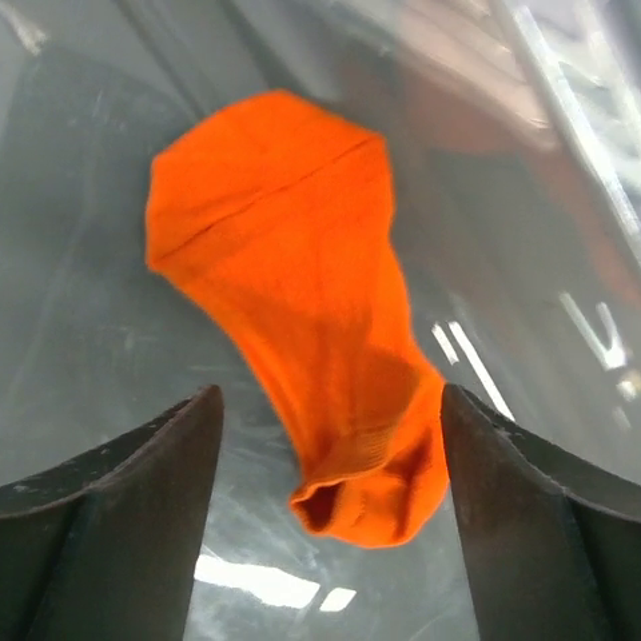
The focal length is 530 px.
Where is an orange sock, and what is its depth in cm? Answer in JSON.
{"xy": [285, 267], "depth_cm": 16.0}
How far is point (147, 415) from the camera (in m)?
0.176
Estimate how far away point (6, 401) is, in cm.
16.9
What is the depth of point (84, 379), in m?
0.171
